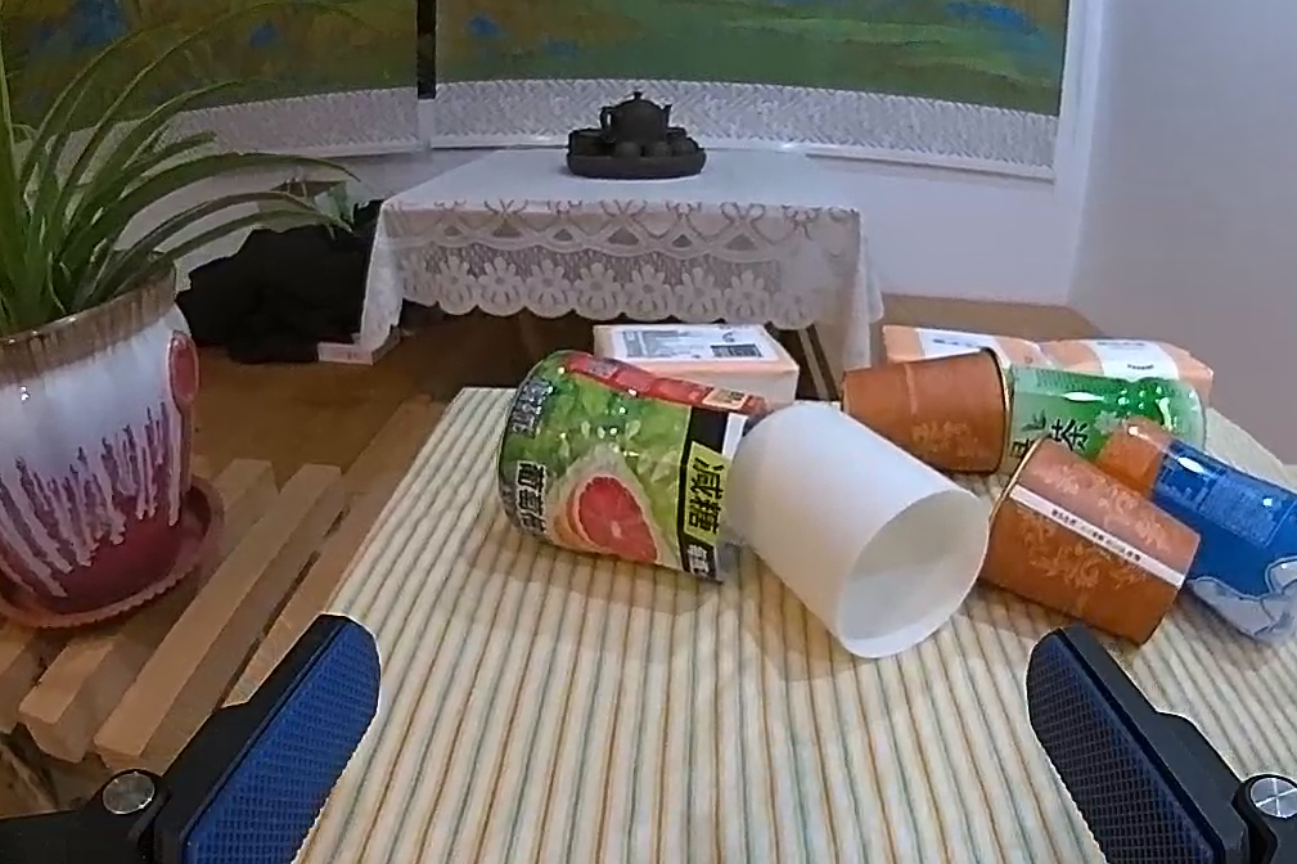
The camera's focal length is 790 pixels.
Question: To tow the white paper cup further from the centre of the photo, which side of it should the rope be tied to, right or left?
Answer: right

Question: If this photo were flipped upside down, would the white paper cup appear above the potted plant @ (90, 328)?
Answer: yes

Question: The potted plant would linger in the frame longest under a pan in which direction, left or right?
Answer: left

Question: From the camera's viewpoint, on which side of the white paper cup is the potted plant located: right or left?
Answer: left

